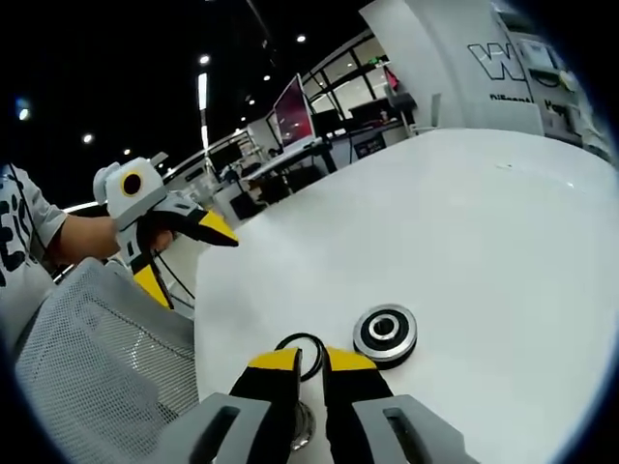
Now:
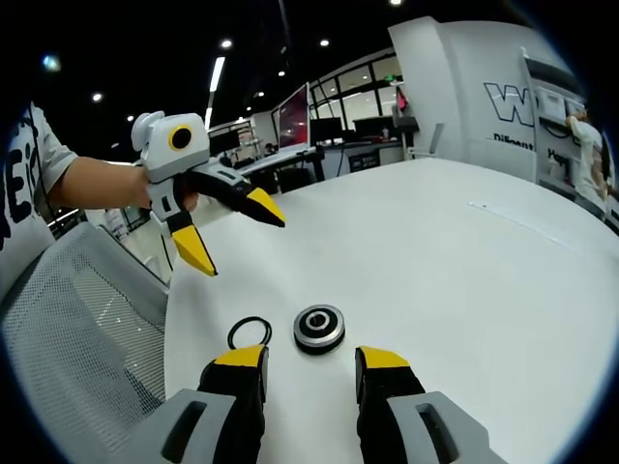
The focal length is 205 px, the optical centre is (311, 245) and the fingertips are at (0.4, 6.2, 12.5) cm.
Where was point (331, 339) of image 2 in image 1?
[404, 349]
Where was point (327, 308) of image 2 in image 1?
[392, 309]
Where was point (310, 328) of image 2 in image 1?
[376, 338]
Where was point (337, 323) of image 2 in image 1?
[408, 327]
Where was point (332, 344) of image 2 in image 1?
[404, 355]
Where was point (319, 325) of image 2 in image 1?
[387, 332]
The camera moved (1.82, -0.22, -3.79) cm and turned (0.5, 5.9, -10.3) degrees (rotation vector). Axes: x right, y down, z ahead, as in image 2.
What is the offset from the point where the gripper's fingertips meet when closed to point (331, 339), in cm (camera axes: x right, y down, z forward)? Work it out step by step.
Match in image 1: (404, 349)
Lens distortion: too large to triangulate
Depth by eye ≈ 14.2 cm
Right of the camera ≈ 1.5 cm
Down from the camera ≈ 7.1 cm
Offset = (right, down, depth) - fingertips = (1.5, 7.1, 14.2) - (0.4, 6.2, 12.5) = (1.1, 0.9, 1.7) cm
Between the fingers? no
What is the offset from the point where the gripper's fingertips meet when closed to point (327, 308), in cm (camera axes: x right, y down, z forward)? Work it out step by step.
Match in image 1: (392, 309)
Lens distortion: too large to triangulate
Depth by eye ≈ 16.7 cm
Right of the camera ≈ 1.3 cm
Down from the camera ≈ 5.3 cm
Offset = (right, down, depth) - fingertips = (1.3, 5.3, 16.7) - (0.4, 6.2, 12.5) = (0.9, -0.9, 4.2) cm
Between the fingers? no
